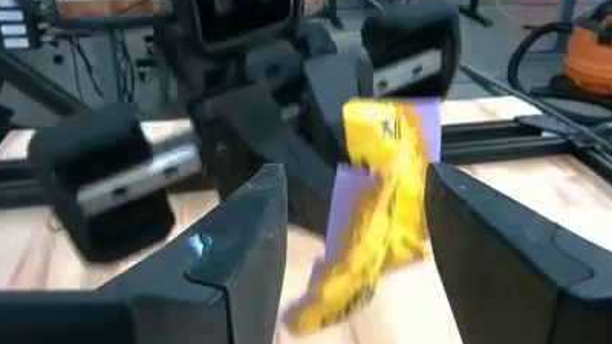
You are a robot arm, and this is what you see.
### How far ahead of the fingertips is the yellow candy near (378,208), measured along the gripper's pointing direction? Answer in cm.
1.9cm

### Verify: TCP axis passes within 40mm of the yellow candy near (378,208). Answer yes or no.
Yes

